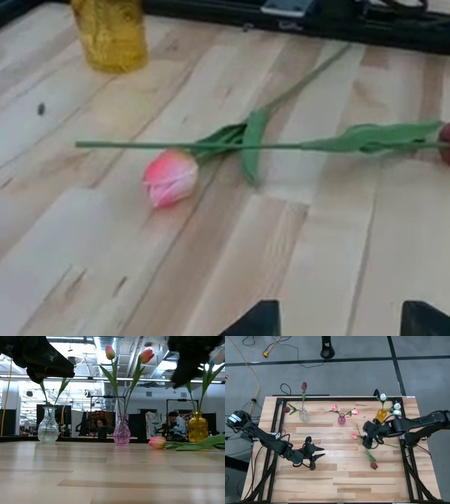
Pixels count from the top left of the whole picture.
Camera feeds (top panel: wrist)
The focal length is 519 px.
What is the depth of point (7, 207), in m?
0.36
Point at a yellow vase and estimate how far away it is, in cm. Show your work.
Pixel: (106, 10)
Edge pixels: (73, 14), (139, 3)
Apparent size = √((139 - 73)² + (14 - 3)²) = 67 px
Physical size ≈ 6.2 cm
Distance = focal length × physical size / apparent size = 519 × 6.2 / 67 = 48.0 cm
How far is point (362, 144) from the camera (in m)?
0.40
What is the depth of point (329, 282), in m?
0.32
